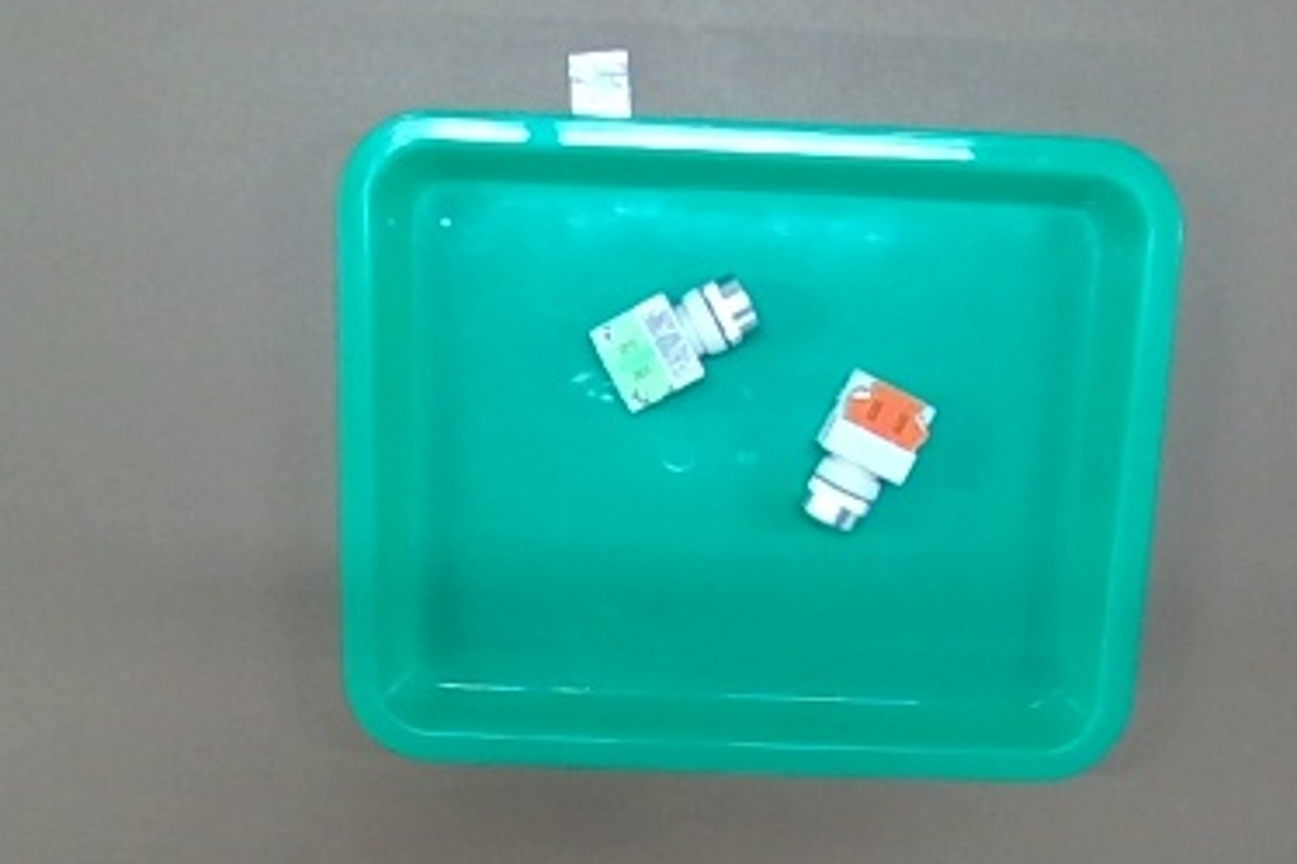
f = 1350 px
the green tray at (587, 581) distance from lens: 0.581m
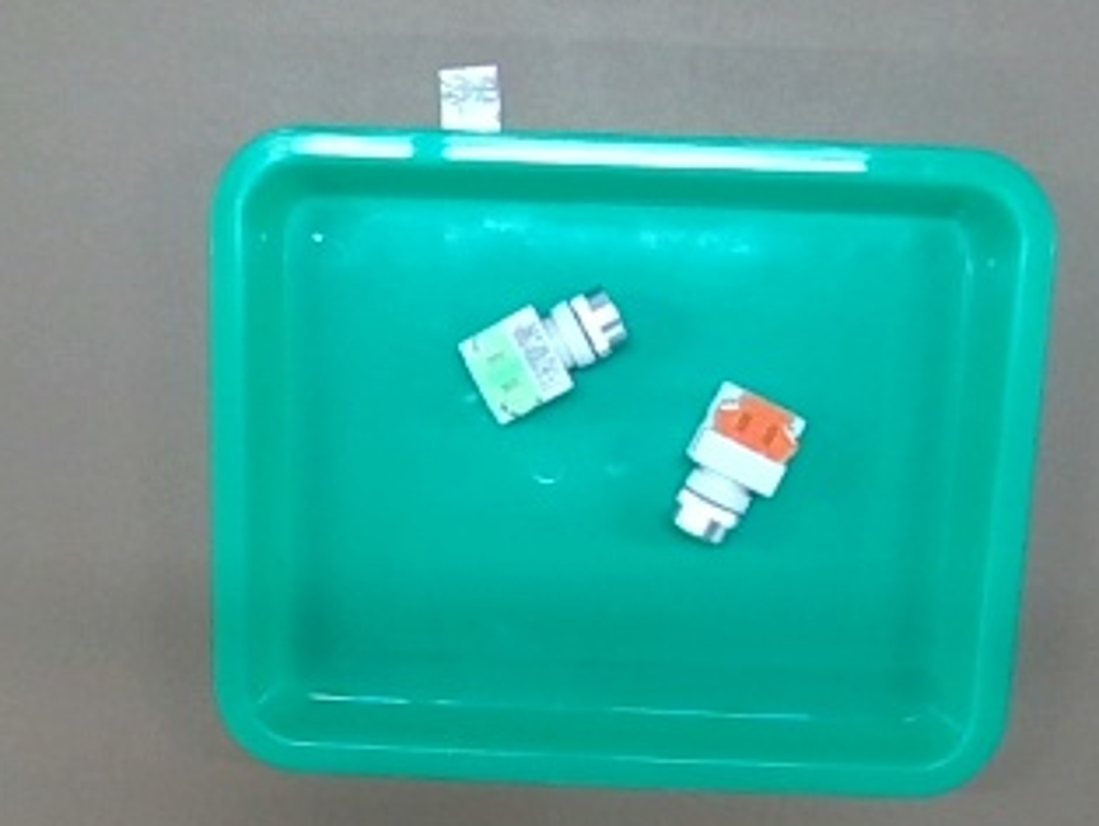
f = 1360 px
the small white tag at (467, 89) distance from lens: 0.547m
